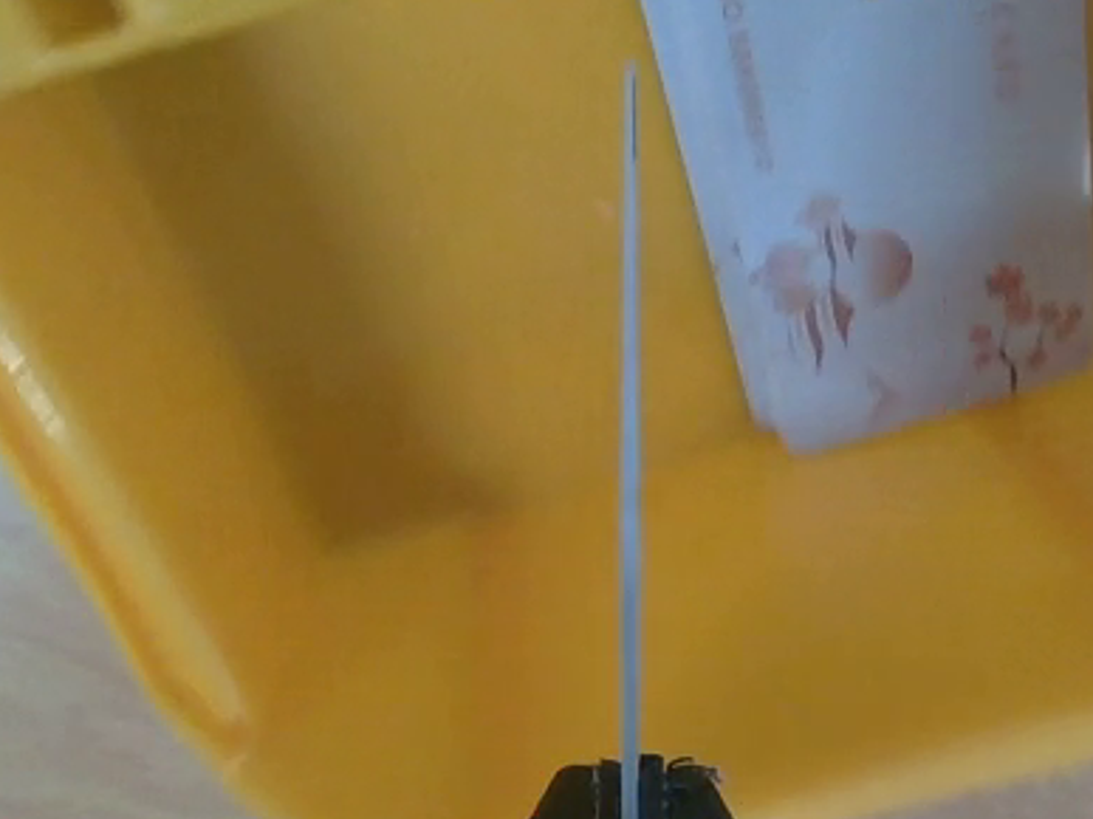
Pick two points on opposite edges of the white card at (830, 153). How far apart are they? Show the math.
Real size ~ 5.8 cm
Opposite edges: (692, 191), (1084, 85)
Size in pixels = sqrt((1084 - 692)**2 + (191 - 85)**2) = 406 px
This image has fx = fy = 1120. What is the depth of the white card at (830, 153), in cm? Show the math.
Depth = focal length * real size / size in pixels = 1120 * 5.8 / 406 = 16.0 cm
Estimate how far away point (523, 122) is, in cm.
16.4
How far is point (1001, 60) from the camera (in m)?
0.154
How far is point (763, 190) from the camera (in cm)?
16.1
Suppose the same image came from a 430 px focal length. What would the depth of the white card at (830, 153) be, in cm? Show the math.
Depth = focal length * real size / size in pixels = 430 * 5.8 / 406 = 6.1 cm
